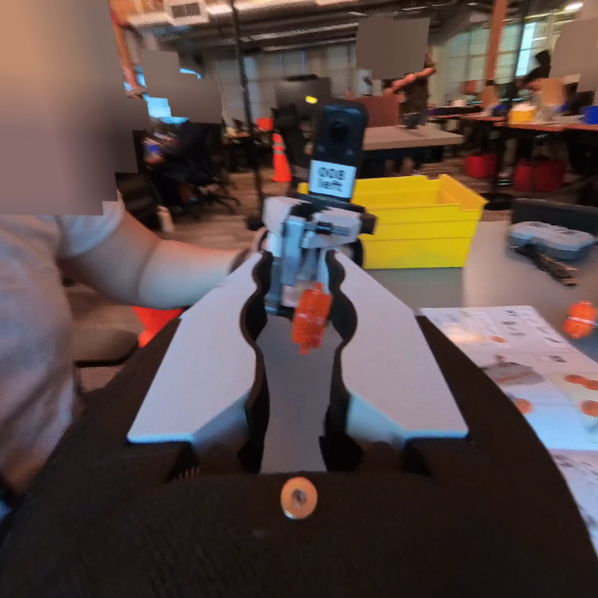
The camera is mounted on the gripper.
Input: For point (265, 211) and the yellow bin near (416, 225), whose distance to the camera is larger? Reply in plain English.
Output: Between point (265, 211) and the yellow bin near (416, 225), the greater distance from the camera belongs to the yellow bin near (416, 225).
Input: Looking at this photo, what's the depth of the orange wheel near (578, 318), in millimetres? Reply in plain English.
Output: Seen from the camera, the orange wheel near (578, 318) lies at a depth of 298 mm.
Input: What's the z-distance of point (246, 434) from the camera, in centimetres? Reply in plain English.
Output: Point (246, 434) lies at roughly 7.5 cm from the camera.
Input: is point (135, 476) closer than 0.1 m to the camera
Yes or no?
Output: yes
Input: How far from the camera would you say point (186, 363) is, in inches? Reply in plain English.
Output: The z-distance from the camera to point (186, 363) is 3.2 in.
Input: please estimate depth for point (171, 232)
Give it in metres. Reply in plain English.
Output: Point (171, 232) lies at roughly 3.126 m from the camera.
